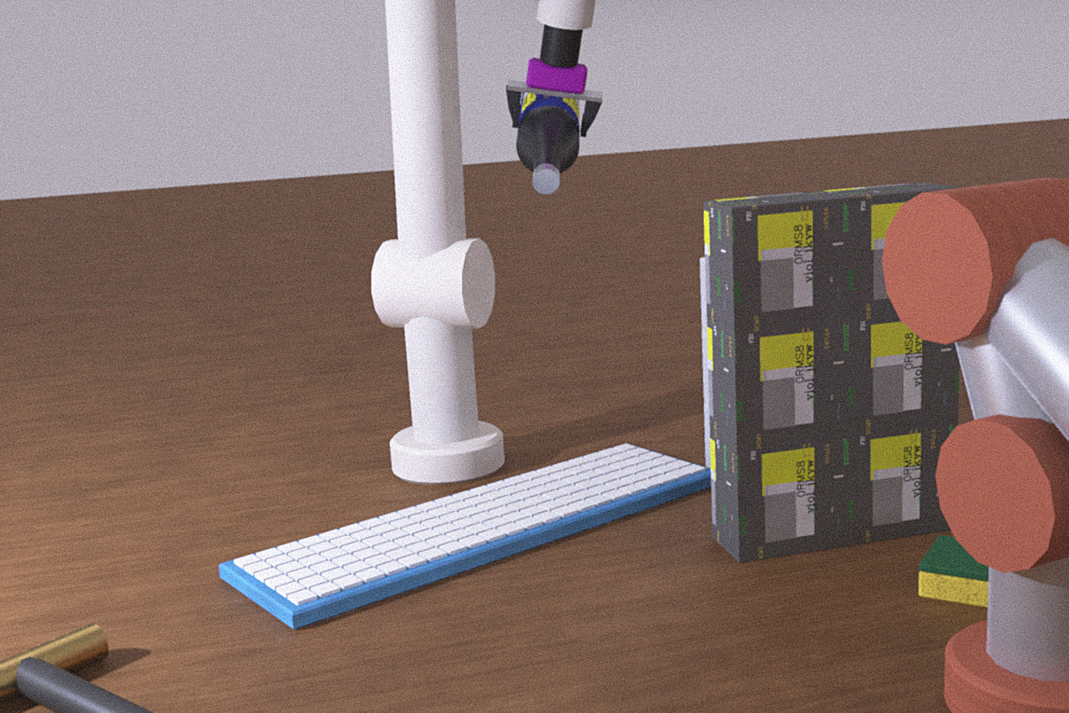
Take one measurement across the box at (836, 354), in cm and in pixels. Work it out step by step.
Physical size: about 28.1 cm
Endpoints: (832, 189), (842, 546)
Size in the image = sqrt((842 - 832)^2 + (546 - 189)^2) = 357 px
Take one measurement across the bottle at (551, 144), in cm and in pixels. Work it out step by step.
Physical size: about 7.5 cm
Endpoints: (516, 141), (579, 148)
Size in the image = sqrt((579 - 516)^2 + (148 - 141)^2) = 63 px
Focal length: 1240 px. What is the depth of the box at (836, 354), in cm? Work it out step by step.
Distance from the camera = focal length * physical size / size in the image = 1240 * 28.1 / 357 = 97.6 cm
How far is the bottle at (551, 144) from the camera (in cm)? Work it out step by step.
Distance from the camera = focal length * physical size / size in the image = 1240 * 7.5 / 63 = 147.6 cm
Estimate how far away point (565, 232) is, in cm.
294.8
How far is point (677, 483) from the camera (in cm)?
110.8
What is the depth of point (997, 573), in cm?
70.0
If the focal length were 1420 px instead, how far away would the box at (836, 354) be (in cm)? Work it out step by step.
Distance from the camera = focal length * physical size / size in the image = 1420 * 28.1 / 357 = 111.8 cm
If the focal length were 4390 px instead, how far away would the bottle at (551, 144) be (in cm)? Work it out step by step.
Distance from the camera = focal length * physical size / size in the image = 4390 * 7.5 / 63 = 522.6 cm
